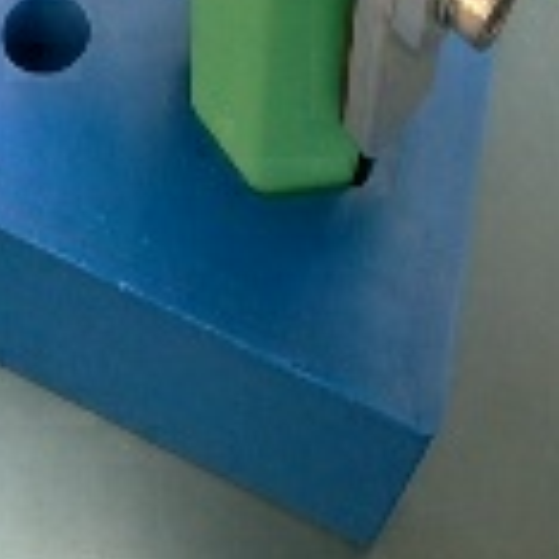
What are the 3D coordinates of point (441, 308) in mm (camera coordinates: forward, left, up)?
(147, -31, -4)

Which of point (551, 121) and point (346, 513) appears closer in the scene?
point (346, 513)

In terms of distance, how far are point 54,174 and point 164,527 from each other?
0.07 m

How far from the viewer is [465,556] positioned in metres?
0.18

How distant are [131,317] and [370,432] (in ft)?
0.15

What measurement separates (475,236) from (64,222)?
0.12m

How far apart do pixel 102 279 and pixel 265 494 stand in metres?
0.06

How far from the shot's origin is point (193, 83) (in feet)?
0.49

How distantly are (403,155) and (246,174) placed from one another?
1.46 inches

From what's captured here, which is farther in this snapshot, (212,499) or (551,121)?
(551,121)

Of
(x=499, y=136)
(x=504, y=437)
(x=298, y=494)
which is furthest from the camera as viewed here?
(x=499, y=136)

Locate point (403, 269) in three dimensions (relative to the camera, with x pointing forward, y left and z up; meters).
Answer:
(0.150, -0.025, 0.002)

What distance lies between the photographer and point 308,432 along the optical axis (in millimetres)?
147

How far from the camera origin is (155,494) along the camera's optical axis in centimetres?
17.4

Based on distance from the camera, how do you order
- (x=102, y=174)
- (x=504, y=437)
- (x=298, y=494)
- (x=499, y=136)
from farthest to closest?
(x=499, y=136) > (x=504, y=437) > (x=298, y=494) > (x=102, y=174)

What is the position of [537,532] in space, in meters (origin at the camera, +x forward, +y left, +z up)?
(0.183, -0.061, -0.044)

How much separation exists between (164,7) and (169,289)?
58 mm

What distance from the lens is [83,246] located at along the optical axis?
137mm

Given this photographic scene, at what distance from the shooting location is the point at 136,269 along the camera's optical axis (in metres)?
0.14

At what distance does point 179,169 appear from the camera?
151 millimetres

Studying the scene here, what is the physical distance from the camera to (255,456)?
162mm

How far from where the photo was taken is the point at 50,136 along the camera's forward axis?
0.15 m

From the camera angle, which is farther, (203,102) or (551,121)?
(551,121)
